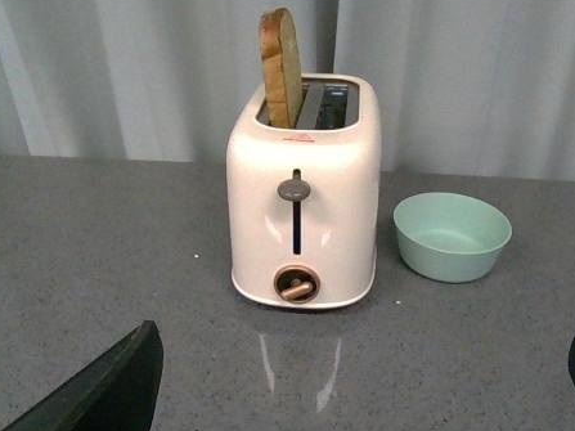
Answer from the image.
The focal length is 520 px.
- With a tolerance of 4cm, is the gripper pointed at the toaster located at (304, 183)? Reply YES or NO.
- NO
- With a tolerance of 2.2cm, is the gripper pointed at the toast slice located at (278, 34)? Reply YES or NO.
- NO
- What is the depth gap between the gripper fingertips and the toaster located at (304, 183), along the approach direction only (cm)? Tell me briefly.
- Roughly 27.4cm ahead of the tips.
